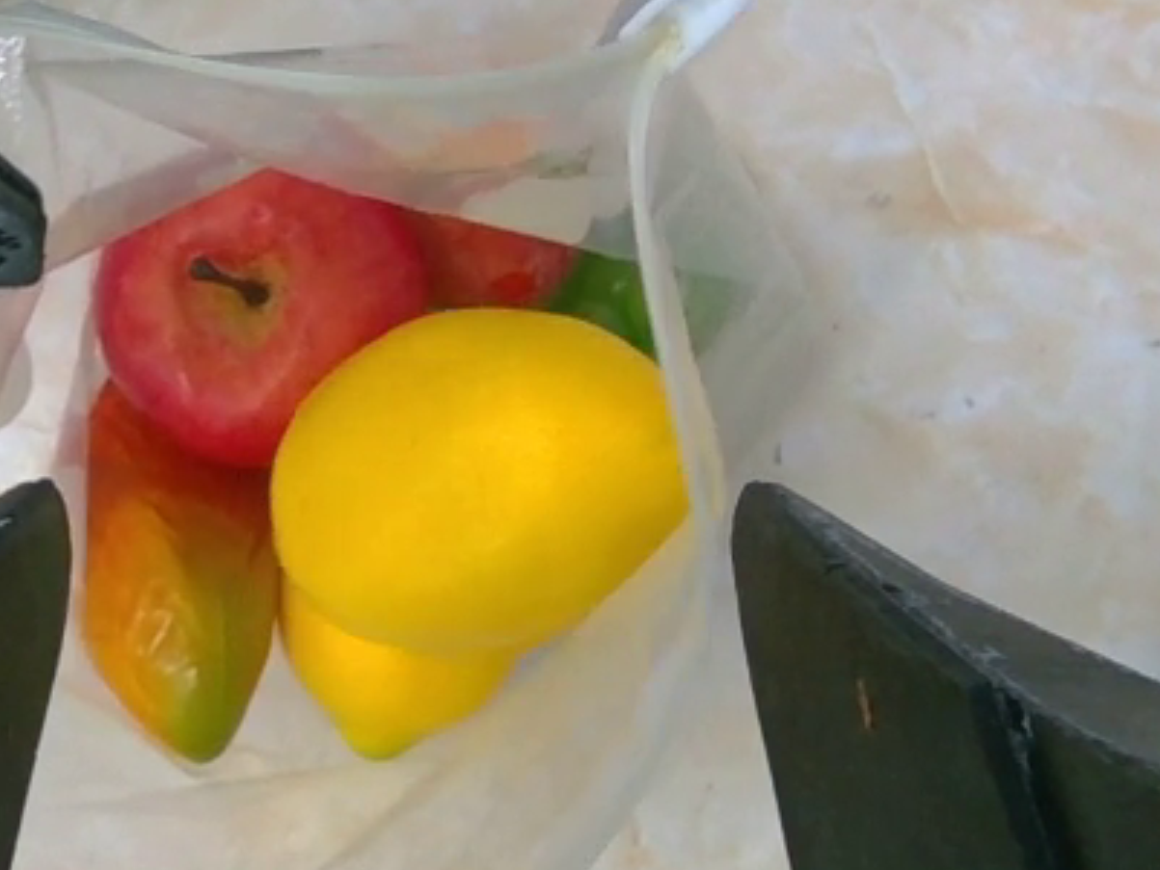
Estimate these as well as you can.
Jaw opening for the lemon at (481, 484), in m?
To fit around the lemon at (481, 484), the fingers should spread 0.073 m.
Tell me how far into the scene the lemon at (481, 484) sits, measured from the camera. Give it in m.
Looking through the camera, the lemon at (481, 484) is about 0.216 m away.
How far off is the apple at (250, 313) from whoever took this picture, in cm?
Seen from the camera, the apple at (250, 313) lies at a depth of 27.1 cm.
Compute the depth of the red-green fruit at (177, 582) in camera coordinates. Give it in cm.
The red-green fruit at (177, 582) sits 26.2 cm from the camera.
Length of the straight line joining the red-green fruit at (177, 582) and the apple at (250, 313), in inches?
The direct distance between the red-green fruit at (177, 582) and the apple at (250, 313) works out to 2.3 in.
